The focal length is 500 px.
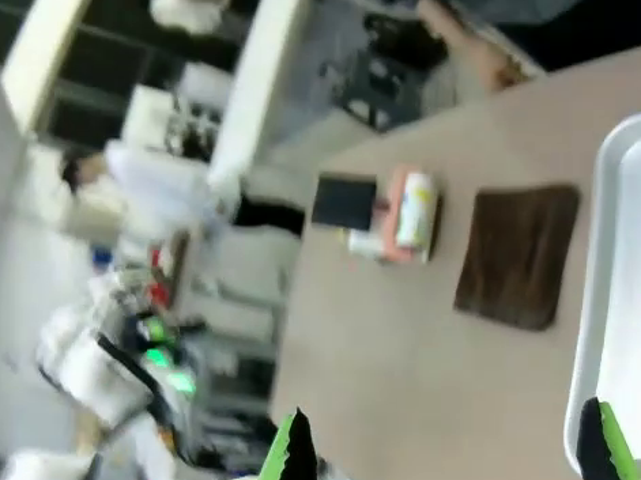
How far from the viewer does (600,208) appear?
0.441 meters

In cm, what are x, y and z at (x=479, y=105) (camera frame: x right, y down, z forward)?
(22.8, -19.8, 67.8)

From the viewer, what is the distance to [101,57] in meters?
5.170

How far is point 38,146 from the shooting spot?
194.86 inches

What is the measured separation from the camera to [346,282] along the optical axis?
892 mm

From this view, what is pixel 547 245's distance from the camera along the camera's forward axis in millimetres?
507

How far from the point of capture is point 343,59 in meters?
2.162

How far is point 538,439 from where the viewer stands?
454 millimetres

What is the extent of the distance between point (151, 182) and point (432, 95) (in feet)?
4.253

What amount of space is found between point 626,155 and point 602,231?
9.1cm

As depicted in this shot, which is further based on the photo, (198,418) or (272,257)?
(272,257)

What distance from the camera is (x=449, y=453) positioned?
1.839 ft

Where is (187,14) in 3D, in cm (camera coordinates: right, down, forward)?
(-132.7, -224.0, 446.8)

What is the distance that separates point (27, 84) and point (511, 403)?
220.26 inches

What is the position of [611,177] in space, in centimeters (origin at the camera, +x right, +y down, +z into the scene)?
(29.7, -6.9, 44.8)

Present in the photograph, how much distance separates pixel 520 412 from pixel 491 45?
0.598 m

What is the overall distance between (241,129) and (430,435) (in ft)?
4.879

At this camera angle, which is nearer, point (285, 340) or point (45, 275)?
point (285, 340)

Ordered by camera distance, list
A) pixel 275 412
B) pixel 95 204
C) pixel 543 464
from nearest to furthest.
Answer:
pixel 543 464 → pixel 275 412 → pixel 95 204

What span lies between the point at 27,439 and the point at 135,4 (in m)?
5.020

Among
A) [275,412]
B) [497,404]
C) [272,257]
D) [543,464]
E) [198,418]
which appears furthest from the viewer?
[272,257]

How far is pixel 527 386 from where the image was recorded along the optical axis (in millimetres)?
490
